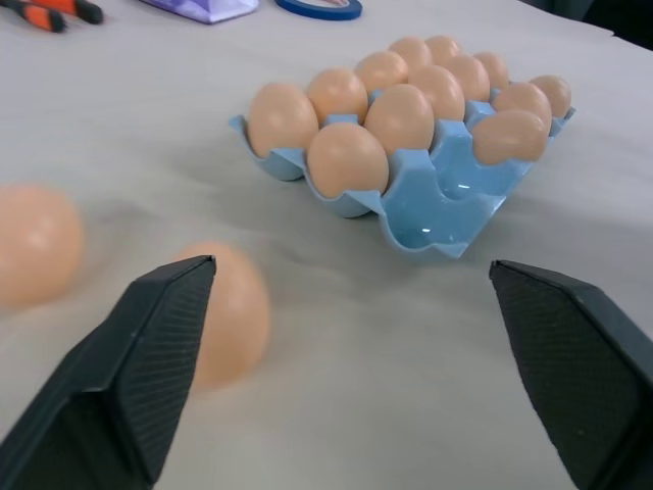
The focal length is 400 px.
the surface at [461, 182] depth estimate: 9 inches
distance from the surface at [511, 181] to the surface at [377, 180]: 3 inches
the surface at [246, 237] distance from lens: 8 inches
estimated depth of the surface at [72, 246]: 6 inches
